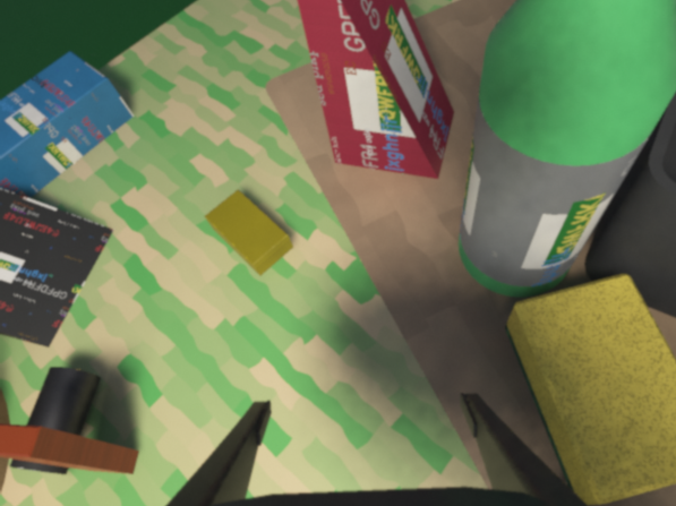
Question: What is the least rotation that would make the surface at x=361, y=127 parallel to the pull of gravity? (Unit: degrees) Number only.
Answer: 0

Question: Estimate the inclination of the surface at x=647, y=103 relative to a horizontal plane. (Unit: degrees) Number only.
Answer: 64

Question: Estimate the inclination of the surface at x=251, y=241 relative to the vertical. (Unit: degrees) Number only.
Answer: 90

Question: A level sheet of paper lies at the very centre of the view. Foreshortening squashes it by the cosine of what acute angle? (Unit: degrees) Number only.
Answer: 29

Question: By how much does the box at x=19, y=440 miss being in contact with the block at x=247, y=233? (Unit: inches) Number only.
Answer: 4

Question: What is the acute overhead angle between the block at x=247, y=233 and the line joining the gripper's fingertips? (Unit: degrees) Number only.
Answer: 47

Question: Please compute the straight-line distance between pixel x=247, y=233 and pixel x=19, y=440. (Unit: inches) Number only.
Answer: 6

